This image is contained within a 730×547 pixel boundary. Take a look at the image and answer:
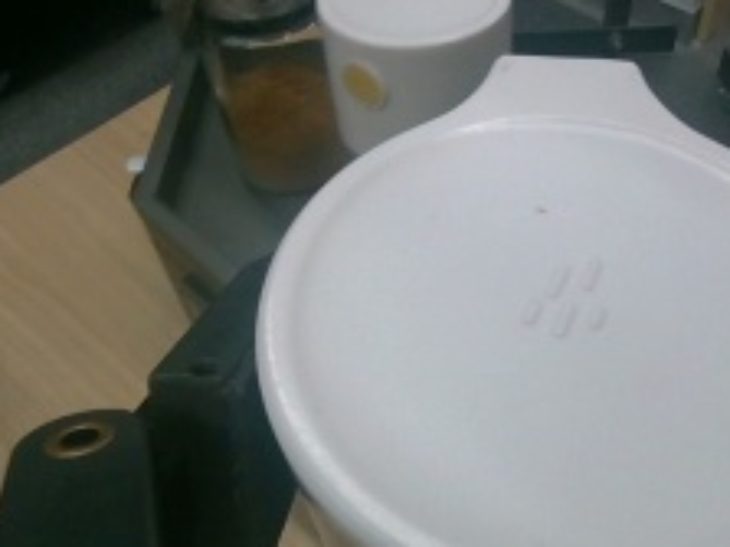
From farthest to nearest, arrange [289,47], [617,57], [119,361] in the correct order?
[119,361], [617,57], [289,47]

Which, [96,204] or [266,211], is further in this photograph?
[96,204]

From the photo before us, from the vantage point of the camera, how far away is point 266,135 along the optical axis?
0.33m

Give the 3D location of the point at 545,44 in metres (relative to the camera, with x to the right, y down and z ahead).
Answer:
(0.106, -0.135, 0.405)

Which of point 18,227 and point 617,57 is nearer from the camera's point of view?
point 617,57

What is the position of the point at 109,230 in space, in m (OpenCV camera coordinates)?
(-0.187, -0.032, 0.564)

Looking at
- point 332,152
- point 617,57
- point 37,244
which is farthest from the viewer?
point 37,244

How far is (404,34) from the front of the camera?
208mm

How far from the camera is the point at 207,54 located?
316 mm

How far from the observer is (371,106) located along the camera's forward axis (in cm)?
22.1

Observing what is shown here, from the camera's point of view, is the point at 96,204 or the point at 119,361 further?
the point at 96,204

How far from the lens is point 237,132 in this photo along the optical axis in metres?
0.34

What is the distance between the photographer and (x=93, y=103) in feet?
5.61

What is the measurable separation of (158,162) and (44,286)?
0.730 ft

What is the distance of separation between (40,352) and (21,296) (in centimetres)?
5.5

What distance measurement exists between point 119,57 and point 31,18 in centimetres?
20.2

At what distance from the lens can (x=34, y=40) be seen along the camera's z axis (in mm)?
1709

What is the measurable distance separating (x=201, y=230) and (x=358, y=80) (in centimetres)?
16.4

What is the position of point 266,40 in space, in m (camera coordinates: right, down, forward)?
(-0.039, -0.096, 0.300)

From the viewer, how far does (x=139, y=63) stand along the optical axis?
1.79 m

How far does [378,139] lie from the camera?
23.1 cm

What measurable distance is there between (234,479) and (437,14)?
6.87 inches

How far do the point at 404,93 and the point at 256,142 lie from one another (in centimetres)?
14.0
